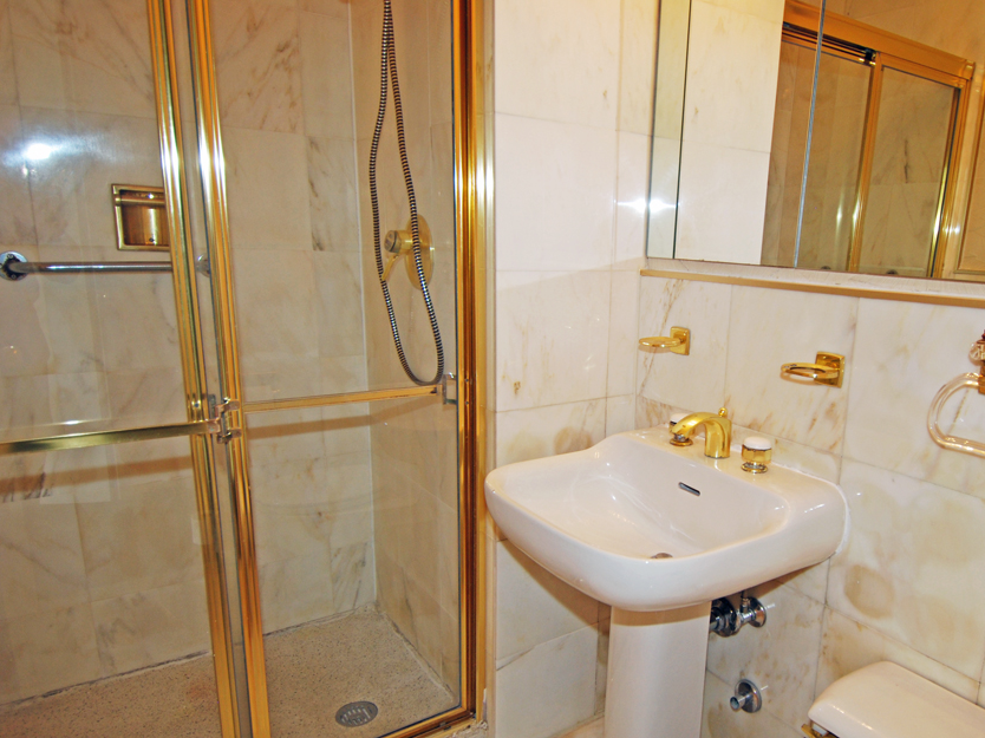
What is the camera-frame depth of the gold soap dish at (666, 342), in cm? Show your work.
Opposite edges: (639, 339), (689, 349)
Actual size across the line of sight ≈ 11.4 cm
Apparent size = √((689 − 639)² + (349 − 339)²) = 51 px
Focal length ≈ 730 px
Distance from the camera = focal length × actual size / apparent size = 730 × 11.4 / 51 = 163.2 cm
